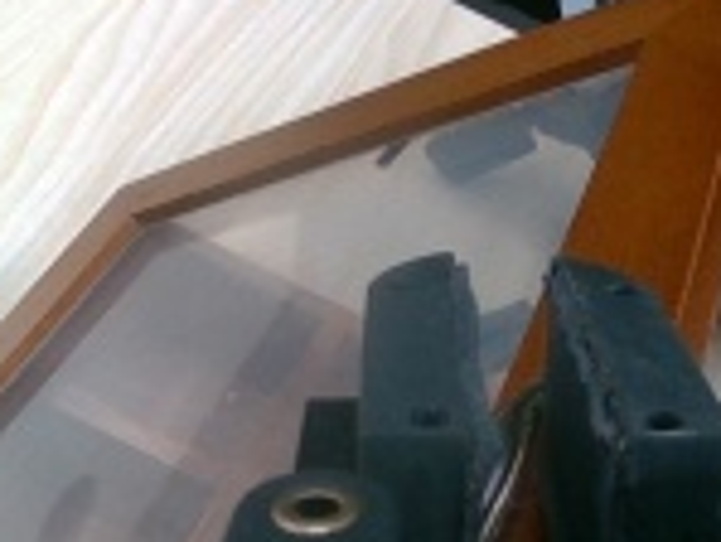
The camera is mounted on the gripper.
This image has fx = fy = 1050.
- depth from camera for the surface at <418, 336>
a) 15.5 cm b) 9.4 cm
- b
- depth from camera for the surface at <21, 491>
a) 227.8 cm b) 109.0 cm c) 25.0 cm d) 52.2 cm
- c
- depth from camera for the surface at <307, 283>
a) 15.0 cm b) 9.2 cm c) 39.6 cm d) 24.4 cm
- d
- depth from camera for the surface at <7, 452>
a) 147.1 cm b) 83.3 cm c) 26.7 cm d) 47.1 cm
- c
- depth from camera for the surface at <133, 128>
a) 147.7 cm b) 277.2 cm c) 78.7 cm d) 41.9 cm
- d
